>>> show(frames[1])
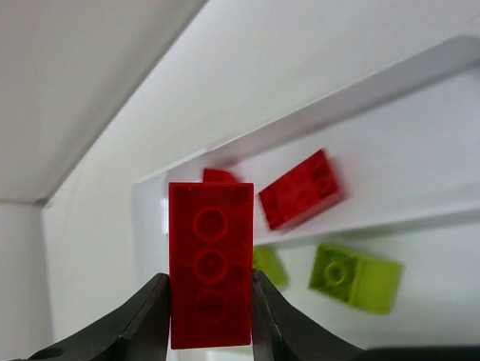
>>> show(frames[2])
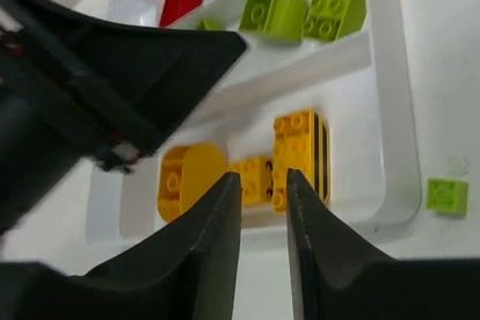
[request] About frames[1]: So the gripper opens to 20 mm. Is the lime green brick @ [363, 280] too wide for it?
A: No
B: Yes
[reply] B
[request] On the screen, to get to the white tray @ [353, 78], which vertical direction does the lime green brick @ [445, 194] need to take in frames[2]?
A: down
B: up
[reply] B
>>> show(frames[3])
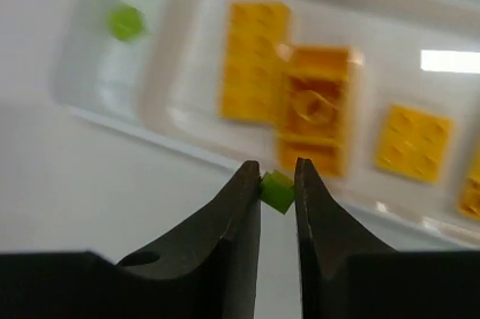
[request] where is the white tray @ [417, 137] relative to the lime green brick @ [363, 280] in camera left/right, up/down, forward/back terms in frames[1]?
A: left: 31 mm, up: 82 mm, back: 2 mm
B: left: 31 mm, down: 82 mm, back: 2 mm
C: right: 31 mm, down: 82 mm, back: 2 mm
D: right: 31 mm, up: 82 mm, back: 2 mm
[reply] D
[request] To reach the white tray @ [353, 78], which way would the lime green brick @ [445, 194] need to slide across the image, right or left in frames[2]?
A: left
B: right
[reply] A
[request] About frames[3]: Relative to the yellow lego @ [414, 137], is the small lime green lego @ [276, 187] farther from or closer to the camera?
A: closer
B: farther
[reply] A
